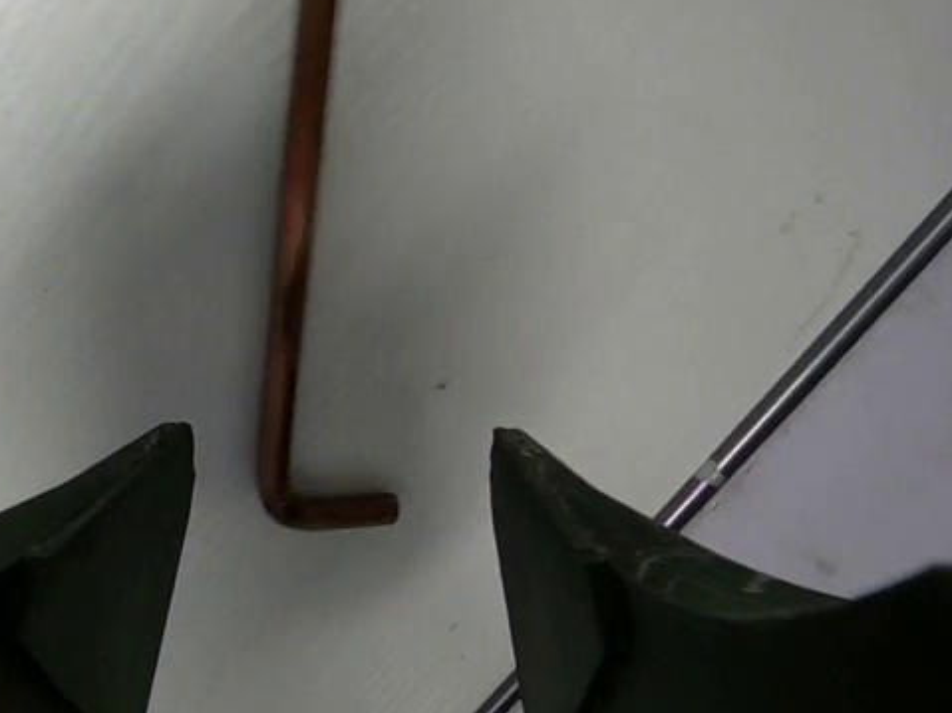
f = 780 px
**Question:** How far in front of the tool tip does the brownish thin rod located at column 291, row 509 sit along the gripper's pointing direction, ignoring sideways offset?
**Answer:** ~1.7 cm

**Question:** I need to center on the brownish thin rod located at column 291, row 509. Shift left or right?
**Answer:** Left

